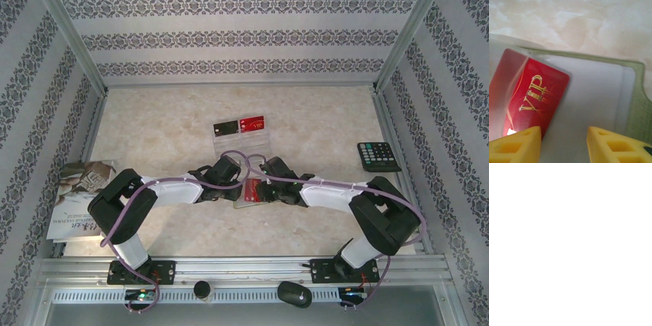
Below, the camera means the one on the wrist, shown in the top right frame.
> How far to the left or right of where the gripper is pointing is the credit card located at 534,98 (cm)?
2.2 cm left or so.
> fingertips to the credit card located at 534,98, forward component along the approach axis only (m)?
The credit card located at 534,98: 0.013 m.
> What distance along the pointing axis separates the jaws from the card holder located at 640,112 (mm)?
7 mm along the approach axis.
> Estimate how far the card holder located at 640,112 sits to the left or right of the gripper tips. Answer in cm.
5.4 cm right or so.
